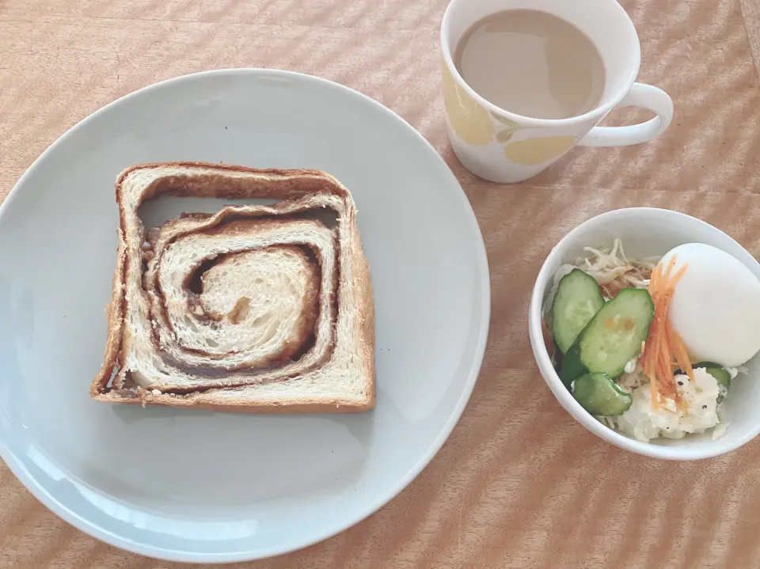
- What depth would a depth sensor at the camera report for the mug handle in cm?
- around 41.5 centimeters
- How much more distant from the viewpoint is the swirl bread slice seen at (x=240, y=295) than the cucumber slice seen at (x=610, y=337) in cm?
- around 5.6 centimeters
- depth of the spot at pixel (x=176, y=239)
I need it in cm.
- around 42.6 centimeters
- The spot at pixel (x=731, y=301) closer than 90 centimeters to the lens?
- yep
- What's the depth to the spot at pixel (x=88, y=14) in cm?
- around 47.0 centimeters
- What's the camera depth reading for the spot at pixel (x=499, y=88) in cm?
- around 40.6 centimeters
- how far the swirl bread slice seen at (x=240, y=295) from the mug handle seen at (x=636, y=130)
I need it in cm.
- around 19.9 centimeters
